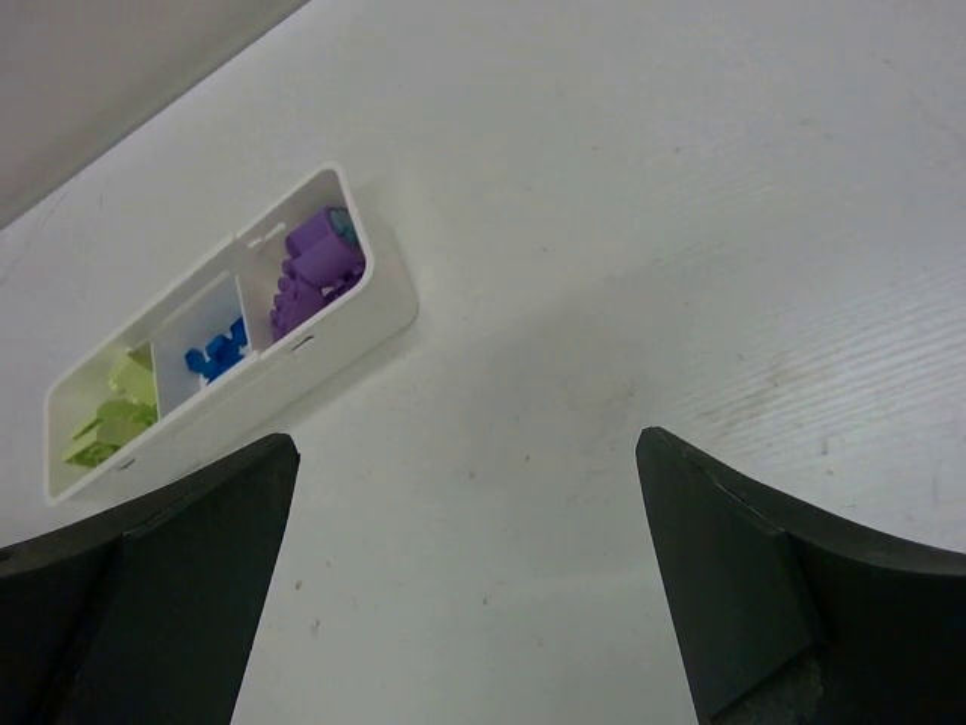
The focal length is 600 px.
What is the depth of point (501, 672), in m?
0.279
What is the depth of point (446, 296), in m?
0.358
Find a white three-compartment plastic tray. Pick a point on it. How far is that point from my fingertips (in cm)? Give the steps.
Where the fingertips would meet: pixel (465, 444), depth ≈ 14.9 cm
White three-compartment plastic tray: pixel (230, 286), depth ≈ 39.6 cm
Forward = object depth - fingertip depth = 39.6 - 14.9 = 24.7 cm
Right of the fingertips ≈ -16.5 cm
Down from the fingertips ≈ -7.3 cm
Distance = sqrt(forward^2 + right^2 + down^2) = sqrt(24.7^2 + (-16.5)^2 + (-7.3)^2) = 30.6 cm
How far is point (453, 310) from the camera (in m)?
0.353
